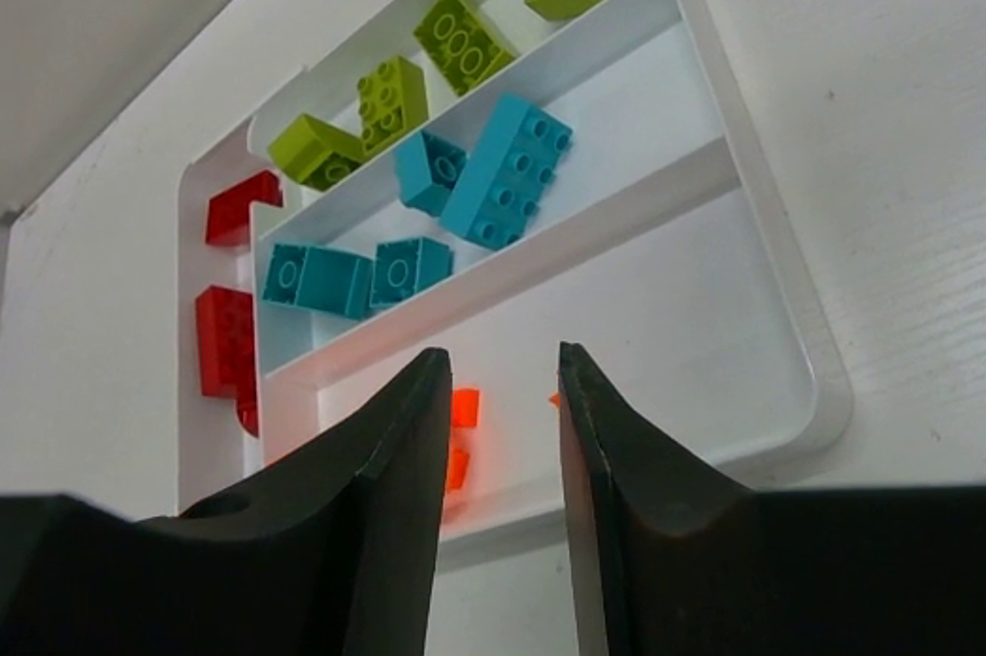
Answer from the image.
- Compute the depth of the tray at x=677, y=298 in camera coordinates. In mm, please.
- around 281 millimetres
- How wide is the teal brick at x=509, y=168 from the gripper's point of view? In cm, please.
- around 3.5 centimetres
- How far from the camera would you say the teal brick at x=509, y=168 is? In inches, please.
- around 12.2 inches
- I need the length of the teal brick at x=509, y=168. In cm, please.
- around 6.3 centimetres
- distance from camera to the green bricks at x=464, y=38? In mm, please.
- around 363 millimetres
